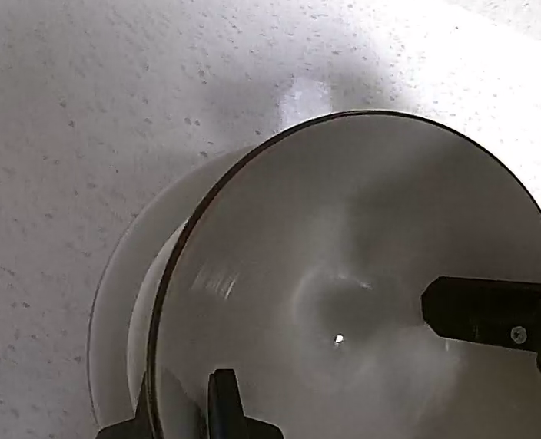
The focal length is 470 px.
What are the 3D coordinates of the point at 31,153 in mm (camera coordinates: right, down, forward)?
(-102, -31, 187)

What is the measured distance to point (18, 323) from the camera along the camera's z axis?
0.158 m

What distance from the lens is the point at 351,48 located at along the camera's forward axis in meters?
0.250

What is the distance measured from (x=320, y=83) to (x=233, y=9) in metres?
0.066

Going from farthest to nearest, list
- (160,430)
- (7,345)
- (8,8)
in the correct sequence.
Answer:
(8,8), (7,345), (160,430)

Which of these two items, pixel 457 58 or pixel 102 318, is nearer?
pixel 102 318

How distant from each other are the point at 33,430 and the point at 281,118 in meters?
0.170

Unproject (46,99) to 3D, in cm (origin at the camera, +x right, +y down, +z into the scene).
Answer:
(-10.2, -5.9, 20.0)

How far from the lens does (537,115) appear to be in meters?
0.268

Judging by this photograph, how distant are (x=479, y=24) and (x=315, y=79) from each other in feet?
0.511

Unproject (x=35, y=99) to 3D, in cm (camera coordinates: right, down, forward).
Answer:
(-10.7, -5.9, 19.8)

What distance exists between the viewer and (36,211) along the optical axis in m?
0.177

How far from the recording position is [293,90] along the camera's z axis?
0.746 ft

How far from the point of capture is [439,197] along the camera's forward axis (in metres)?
0.155

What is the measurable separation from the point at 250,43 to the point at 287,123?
0.176 ft

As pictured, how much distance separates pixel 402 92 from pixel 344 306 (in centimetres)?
13.3

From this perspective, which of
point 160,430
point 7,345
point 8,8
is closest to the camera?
point 160,430

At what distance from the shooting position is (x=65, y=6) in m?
0.227

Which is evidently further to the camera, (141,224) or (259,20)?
(259,20)

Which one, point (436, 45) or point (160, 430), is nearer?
point (160, 430)

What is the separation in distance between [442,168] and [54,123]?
0.529 feet

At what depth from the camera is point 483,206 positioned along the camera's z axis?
15.1cm

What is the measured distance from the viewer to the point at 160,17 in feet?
0.765
